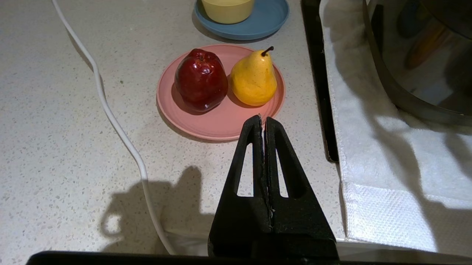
Locate the yellow pear in 3D relative to the camera. Output x, y, z in m, where the axes are x right, y down, z forward.
(0.023, -0.077, 0.319)
Estimate where the red apple is relative to the camera in 3D, returning x, y, z in m with axes x right, y down, z forward.
(-0.042, -0.074, 0.289)
